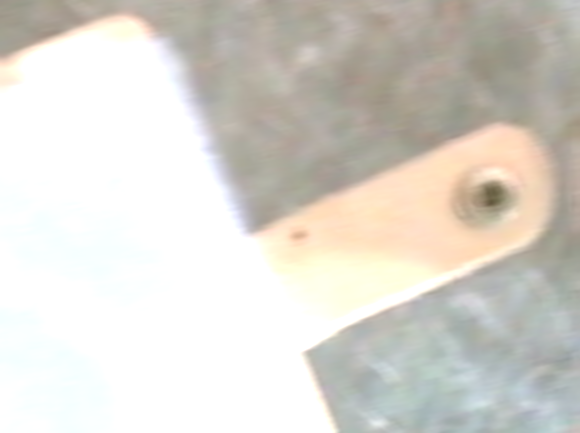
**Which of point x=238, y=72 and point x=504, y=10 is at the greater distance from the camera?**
point x=504, y=10

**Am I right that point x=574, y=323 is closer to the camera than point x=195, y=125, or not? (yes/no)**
no

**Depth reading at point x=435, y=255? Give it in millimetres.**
181 mm

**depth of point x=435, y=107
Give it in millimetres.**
196 mm

